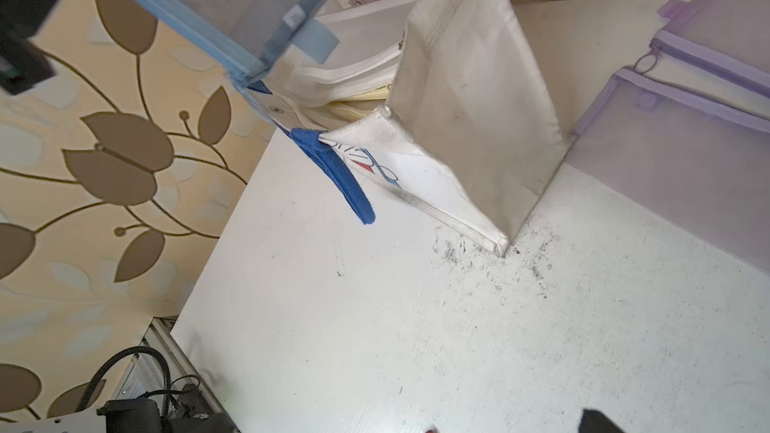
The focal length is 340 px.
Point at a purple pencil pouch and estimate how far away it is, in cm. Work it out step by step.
Pixel: (759, 185)
Edges: (690, 231), (754, 114)
Size in pixels = sqrt((754 - 690)^2 + (231 - 114)^2) = 133 px
Real size: about 11.6 cm
Depth = focal length * real size / size in pixels = 340 * 11.6 / 133 = 29.7 cm
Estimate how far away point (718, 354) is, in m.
0.275
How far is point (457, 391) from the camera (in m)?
0.369
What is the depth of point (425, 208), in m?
0.454
